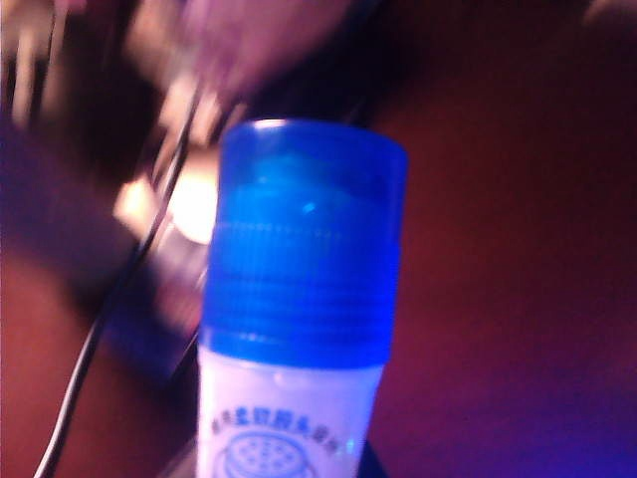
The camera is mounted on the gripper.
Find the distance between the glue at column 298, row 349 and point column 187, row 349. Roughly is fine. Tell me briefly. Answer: Between the glue at column 298, row 349 and point column 187, row 349, the distance is 228 mm.
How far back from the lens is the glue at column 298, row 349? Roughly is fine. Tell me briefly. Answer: The glue at column 298, row 349 sits 68 mm from the camera.
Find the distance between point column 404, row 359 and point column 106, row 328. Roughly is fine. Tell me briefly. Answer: The distance of point column 404, row 359 from point column 106, row 328 is about 185 mm.
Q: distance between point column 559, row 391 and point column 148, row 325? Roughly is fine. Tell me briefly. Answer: Going straight from point column 559, row 391 to point column 148, row 325 covers 245 mm.
